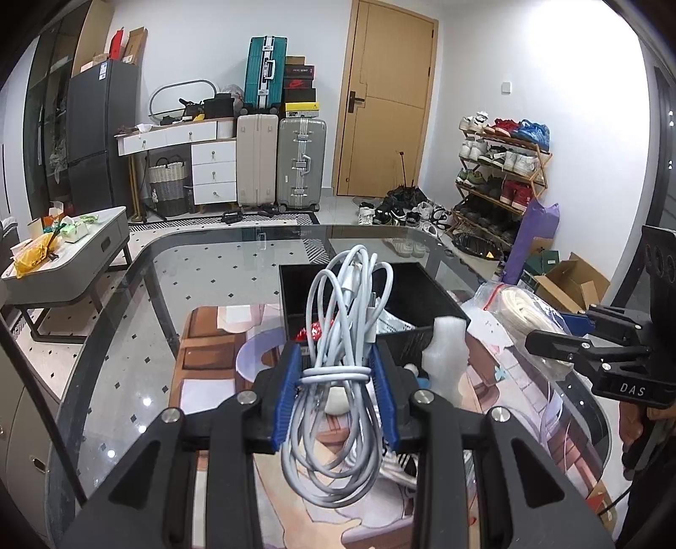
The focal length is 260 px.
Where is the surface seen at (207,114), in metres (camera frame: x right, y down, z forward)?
(-0.925, -1.195, 1.417)

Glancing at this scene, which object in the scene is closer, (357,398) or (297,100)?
(357,398)

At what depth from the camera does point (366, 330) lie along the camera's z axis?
4.47 inches

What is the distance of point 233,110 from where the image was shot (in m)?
1.491

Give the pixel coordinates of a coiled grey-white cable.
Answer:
[338, 406]

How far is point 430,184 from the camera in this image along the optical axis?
241.0 centimetres

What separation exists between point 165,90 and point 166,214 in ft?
3.700

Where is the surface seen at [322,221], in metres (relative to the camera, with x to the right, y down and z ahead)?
(-0.102, -0.423, 1.835)

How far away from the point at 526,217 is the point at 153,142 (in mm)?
2495

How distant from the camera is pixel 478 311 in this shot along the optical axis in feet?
1.211

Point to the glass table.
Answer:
(203,287)

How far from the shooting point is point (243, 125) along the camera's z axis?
1.493 meters

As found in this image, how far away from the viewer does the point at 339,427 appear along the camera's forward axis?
202 mm

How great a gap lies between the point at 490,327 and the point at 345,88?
2.359 metres

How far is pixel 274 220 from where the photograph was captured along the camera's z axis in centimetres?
176.7

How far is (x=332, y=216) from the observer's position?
6.417ft

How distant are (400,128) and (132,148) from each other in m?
2.388

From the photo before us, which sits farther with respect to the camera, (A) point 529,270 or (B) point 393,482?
(A) point 529,270

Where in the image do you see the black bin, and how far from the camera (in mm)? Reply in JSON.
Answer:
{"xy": [418, 296], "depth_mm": 311}

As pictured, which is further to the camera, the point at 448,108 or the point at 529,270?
the point at 448,108
